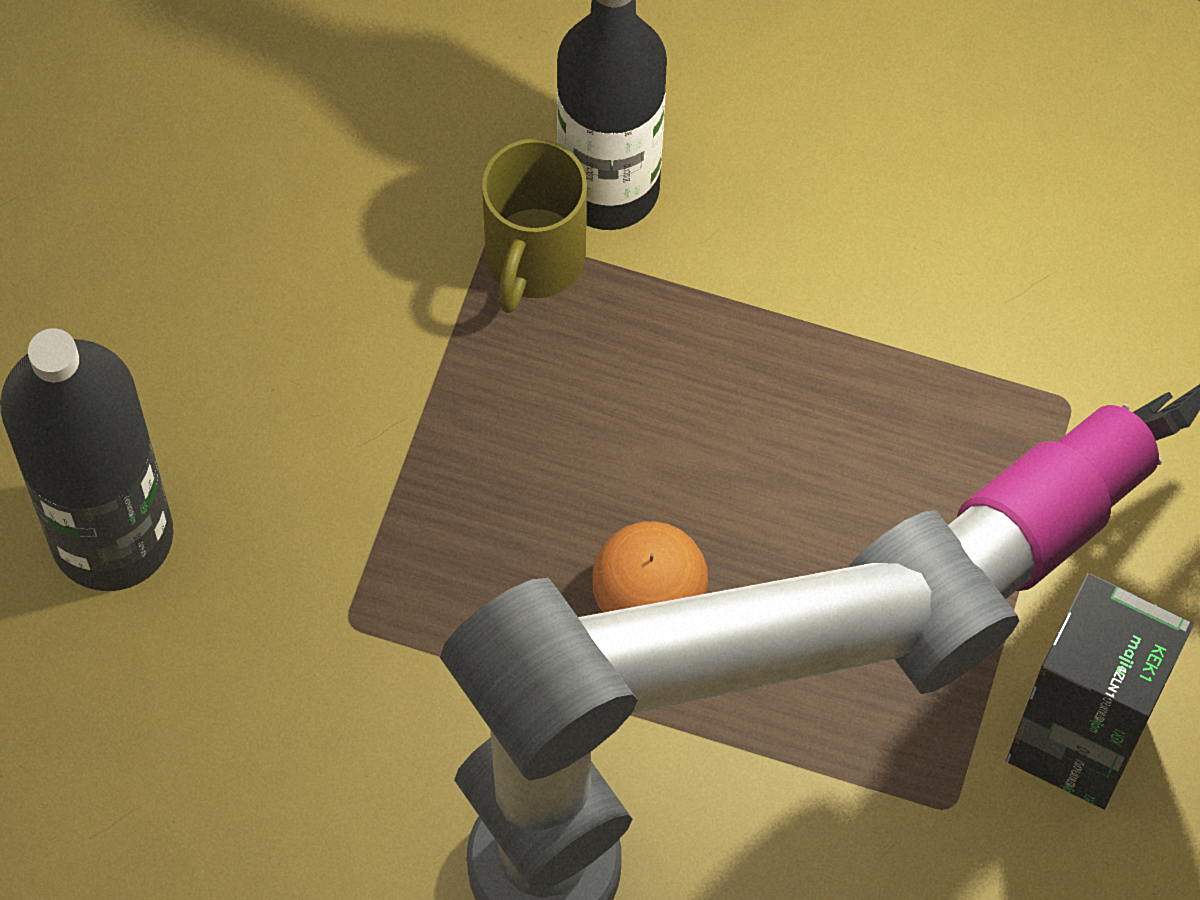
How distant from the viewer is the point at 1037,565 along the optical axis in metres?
2.243

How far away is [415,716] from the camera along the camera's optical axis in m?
2.423

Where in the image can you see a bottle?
(87, 461)

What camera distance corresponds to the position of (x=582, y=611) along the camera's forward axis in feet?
8.051

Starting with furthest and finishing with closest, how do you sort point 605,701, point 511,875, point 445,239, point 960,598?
point 445,239 > point 511,875 > point 960,598 > point 605,701

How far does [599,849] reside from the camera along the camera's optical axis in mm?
2245

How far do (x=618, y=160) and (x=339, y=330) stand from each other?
243 mm

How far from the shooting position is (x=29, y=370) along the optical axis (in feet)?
7.268

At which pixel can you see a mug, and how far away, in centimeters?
[534,220], 256.8 centimeters

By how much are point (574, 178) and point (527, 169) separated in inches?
1.55

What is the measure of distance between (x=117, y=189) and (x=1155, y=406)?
0.777m

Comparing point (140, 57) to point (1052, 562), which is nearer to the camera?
point (1052, 562)

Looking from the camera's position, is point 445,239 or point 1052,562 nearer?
point 1052,562

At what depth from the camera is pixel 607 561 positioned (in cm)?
240.1

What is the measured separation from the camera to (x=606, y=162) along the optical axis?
2473 mm

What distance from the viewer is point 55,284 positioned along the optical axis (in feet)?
8.365

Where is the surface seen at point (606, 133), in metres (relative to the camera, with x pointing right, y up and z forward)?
(0.005, 0.220, 2.433)

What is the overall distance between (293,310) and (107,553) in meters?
0.256

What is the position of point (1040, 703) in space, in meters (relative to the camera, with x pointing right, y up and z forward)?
(0.288, -0.166, 2.288)
